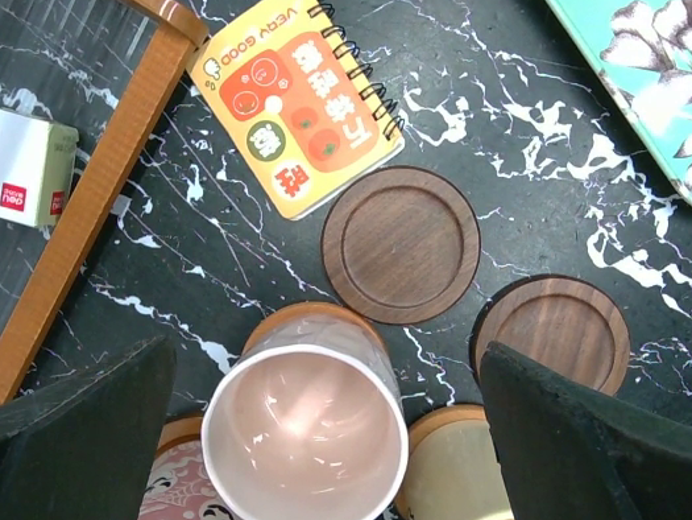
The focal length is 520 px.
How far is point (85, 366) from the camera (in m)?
0.32
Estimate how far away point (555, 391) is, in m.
0.10
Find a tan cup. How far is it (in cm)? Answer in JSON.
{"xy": [452, 502], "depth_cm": 23.2}
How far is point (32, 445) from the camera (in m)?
0.08
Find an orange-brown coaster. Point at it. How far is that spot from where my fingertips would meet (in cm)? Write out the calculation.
Where the fingertips would meet: at (324, 350), depth ≈ 14.9 cm
Orange-brown coaster: at (560, 321), depth ≈ 29.4 cm
Forward = object depth − fingertip depth = 29.4 − 14.9 = 14.5 cm
Right of the fingertips ≈ 13.3 cm
Down from the fingertips ≈ 0.2 cm
Straight-line distance = √(forward² + right² + down²) = √(14.5² + 13.3² + 0.2²) = 19.7 cm
